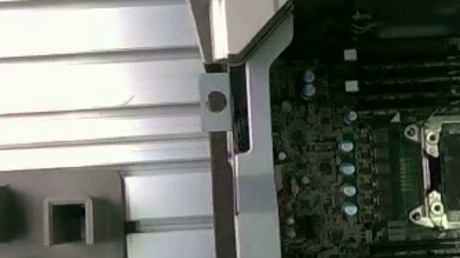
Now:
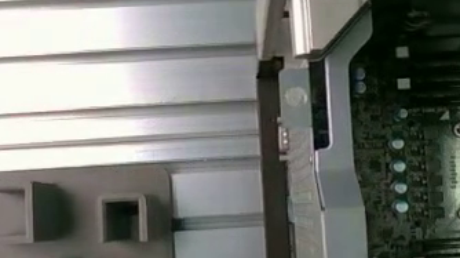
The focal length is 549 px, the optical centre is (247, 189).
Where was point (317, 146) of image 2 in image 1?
[237, 151]
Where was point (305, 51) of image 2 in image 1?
[223, 56]
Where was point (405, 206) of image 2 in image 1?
[354, 208]
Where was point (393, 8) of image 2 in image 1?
[336, 12]
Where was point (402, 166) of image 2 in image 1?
[351, 168]
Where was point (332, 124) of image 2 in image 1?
[252, 129]
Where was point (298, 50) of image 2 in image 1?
[217, 54]
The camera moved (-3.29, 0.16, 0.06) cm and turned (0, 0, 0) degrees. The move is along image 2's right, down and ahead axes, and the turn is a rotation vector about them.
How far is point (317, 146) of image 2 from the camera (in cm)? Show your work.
Match in image 1: (237, 151)
Lens distortion: small
Without the rotation = (237, 151) rotated by (0, 0, 0) degrees = (237, 151)
Disparity in x = 237 − 317 = -80 px
Pixels from centre = 237 − 247 = -10 px
Depth = (focal length × move right − pixels from centre × move ahead) / disparity = (549 × (-3.29) − (-10) × 0.06) / (-80) = (-1806.21 − (-0.6)) / (-80) = -1805.61 / (-80) = 22.6 cm
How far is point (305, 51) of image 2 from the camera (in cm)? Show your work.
Match in image 1: (223, 56)
Lens distortion: small
Without the rotation = (223, 56) rotated by (0, 0, 0) degrees = (223, 56)
Disparity in x = 223 − 305 = -82 px
Pixels from centre = 223 − 247 = -24 px
Depth = (focal length × move right − pixels from centre × move ahead) / disparity = (549 × (-3.29) − (-24) × 0.06) / (-82) = (-1806.21 − (-1.44)) / (-82) = -1804.77 / (-82) = 22.0 cm
